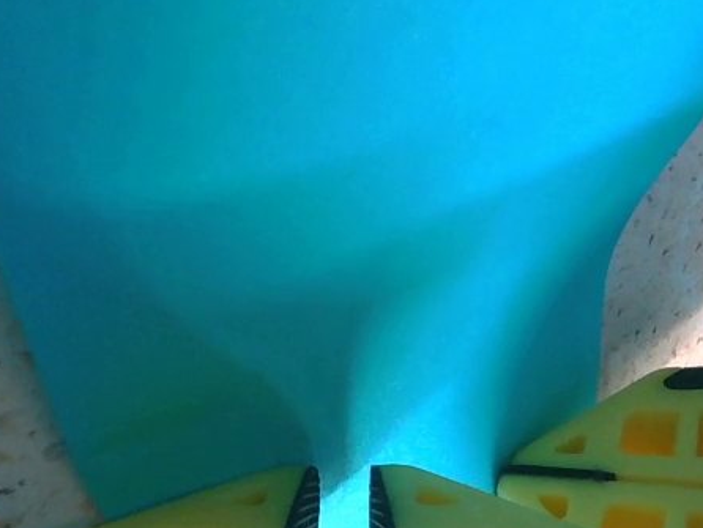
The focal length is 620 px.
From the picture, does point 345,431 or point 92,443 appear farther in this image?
point 345,431

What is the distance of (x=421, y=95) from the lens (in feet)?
0.259

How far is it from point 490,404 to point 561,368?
0.021 meters

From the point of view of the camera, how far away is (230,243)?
0.069 meters

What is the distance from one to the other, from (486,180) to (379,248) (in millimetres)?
21

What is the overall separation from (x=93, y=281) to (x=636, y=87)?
3.74 inches

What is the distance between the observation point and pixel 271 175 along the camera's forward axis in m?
0.069

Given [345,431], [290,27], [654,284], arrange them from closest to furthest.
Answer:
[290,27]
[345,431]
[654,284]

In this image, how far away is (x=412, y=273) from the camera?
0.089m

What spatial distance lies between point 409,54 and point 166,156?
33mm

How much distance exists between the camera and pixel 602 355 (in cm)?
13.8

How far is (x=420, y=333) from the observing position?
0.313 ft

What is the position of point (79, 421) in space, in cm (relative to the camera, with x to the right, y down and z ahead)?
(-2.9, 1.7, 6.5)

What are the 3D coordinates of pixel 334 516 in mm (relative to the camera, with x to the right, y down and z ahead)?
(-3, 41, 99)

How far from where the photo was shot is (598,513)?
109mm

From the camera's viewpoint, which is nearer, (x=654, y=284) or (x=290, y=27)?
(x=290, y=27)

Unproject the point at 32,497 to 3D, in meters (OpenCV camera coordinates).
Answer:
(-0.035, 0.026, 0.065)

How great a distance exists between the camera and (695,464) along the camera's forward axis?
0.106m

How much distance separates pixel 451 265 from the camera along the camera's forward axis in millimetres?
94

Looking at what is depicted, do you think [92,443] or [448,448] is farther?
[448,448]

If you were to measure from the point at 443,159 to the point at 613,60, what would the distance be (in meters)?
0.040

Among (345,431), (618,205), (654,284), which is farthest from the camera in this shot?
(654,284)

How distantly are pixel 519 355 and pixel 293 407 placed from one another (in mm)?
50
